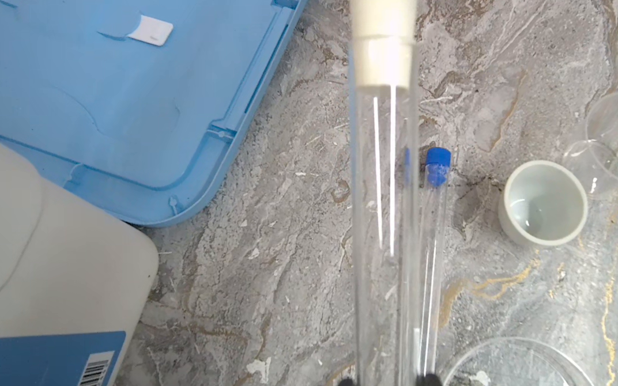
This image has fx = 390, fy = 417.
How far into the scene is the spot at pixel [29, 202], counting from the camera? [centimetres] A rough figure will do. Don't use digits. Answer: Sixteen centimetres.
depth check: the spot at pixel [128, 327] vs the spot at pixel [342, 102], which is farther Answer: The spot at pixel [342, 102].
Let me check the distance from the spot at pixel [207, 282] to the spot at pixel [342, 102]. [centimetres] A rough figure will do. Don't use digits. Answer: Fourteen centimetres.
What depth does the camera see the spot at pixel [311, 60] at? [centimetres] A rough figure will do. Don't use digits. Answer: Twenty-eight centimetres.
Find the depth of the spot at pixel [227, 37]. [centimetres] A rough figure will do. Don't use digits. Answer: Twenty-nine centimetres.
How far does the camera sit from the spot at pixel [207, 282]? [centimetres] A rough figure will do. Don't use digits. Answer: Twenty-five centimetres.
How far away from the viewer does the spot at pixel [325, 173] sit? [centimetres] A rough figure will do. Don't use digits. Answer: Twenty-six centimetres.
